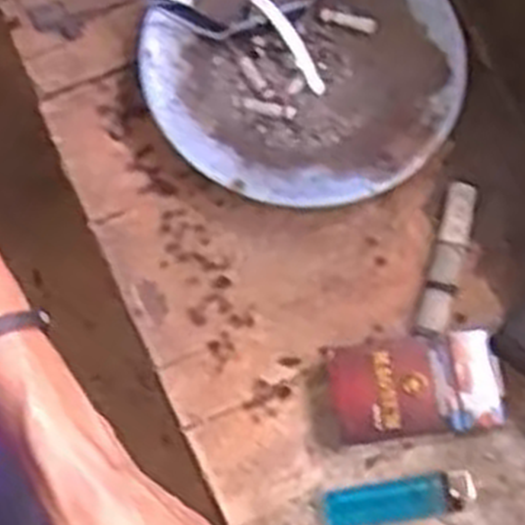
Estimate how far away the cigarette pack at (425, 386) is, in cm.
61.7
